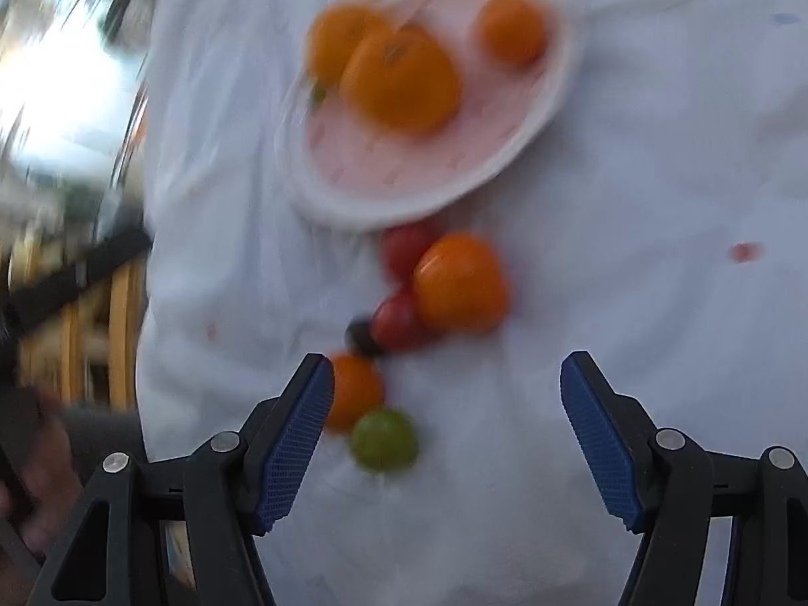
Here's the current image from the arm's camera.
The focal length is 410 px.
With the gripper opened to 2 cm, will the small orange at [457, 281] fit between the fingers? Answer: No
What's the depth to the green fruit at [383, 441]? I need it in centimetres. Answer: 16.5
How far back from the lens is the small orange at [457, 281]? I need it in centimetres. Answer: 16.3
